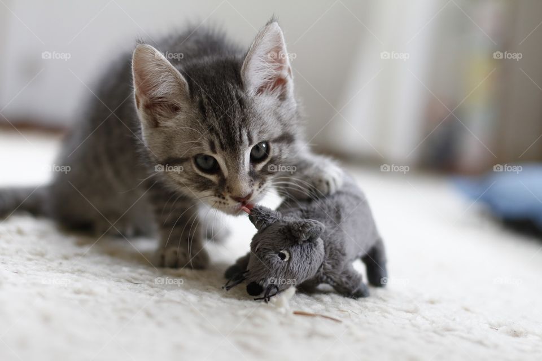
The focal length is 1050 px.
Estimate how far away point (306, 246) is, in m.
0.521
